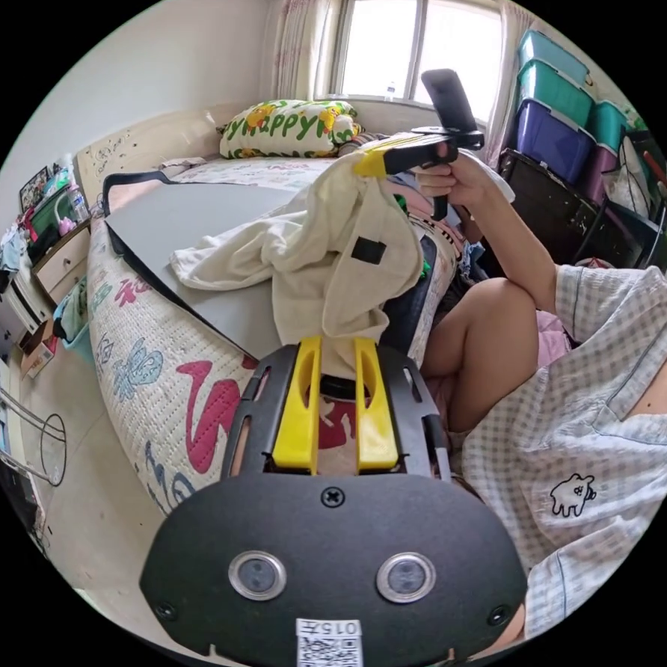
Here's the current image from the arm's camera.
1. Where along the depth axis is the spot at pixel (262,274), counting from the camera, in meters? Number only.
0.261
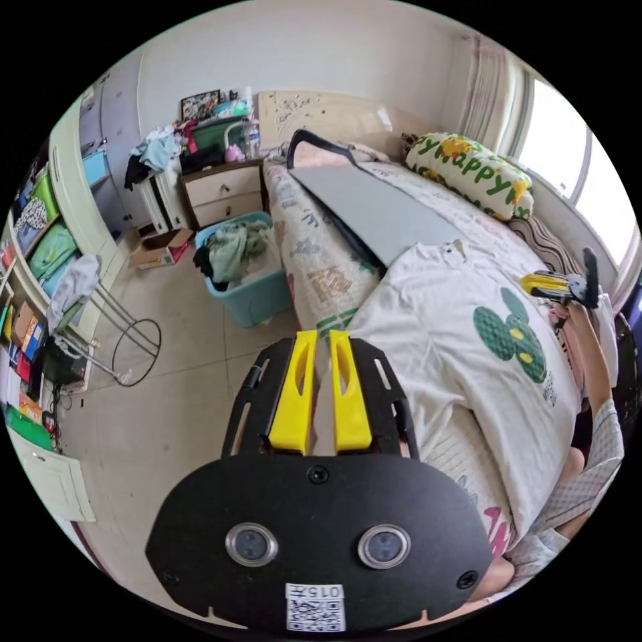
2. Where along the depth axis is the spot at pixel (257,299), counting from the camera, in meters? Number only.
0.701
